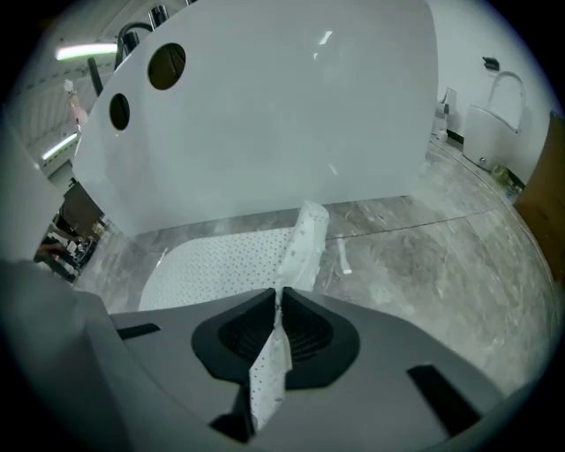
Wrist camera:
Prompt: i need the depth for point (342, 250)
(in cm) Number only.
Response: 29.1

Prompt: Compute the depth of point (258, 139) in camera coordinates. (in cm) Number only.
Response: 27.1

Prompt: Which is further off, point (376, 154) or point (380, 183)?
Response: point (380, 183)

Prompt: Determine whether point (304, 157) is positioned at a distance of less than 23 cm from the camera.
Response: Nope.

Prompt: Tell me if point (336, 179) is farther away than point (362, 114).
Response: Yep.

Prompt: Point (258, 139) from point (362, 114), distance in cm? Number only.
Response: 23.5

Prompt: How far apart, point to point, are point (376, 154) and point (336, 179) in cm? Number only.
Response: 12.4

